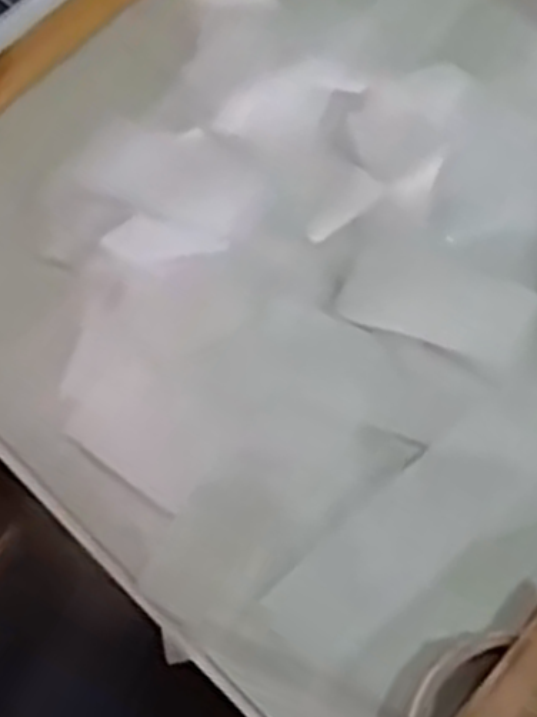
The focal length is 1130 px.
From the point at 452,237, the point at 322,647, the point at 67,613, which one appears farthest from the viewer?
the point at 67,613

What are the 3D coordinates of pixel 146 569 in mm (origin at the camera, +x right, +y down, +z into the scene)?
(-52, 89, 500)

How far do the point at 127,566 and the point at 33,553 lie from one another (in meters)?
0.302

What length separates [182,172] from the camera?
1.784ft

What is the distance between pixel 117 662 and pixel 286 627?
17.3 centimetres

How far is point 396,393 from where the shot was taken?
51.8 cm

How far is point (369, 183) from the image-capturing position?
551 millimetres

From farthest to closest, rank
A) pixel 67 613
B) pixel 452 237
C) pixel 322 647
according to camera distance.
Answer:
1. pixel 67 613
2. pixel 452 237
3. pixel 322 647

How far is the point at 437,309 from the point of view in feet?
1.772

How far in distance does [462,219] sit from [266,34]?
14.0cm

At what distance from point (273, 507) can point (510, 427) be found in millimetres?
115

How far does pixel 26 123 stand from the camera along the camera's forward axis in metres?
0.586

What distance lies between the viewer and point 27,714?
669mm

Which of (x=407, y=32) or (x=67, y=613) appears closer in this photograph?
(x=407, y=32)

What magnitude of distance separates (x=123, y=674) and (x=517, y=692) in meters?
0.246

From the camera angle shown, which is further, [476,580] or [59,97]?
[59,97]

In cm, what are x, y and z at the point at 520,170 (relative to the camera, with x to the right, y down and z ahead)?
(12.8, -9.6, 56.3)

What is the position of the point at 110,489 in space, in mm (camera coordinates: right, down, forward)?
(-69, 56, 509)

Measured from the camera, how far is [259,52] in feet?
1.872

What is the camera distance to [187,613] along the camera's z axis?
1.629ft

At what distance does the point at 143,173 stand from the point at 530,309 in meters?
0.198

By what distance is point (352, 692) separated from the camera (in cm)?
49.3

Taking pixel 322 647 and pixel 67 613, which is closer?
pixel 322 647
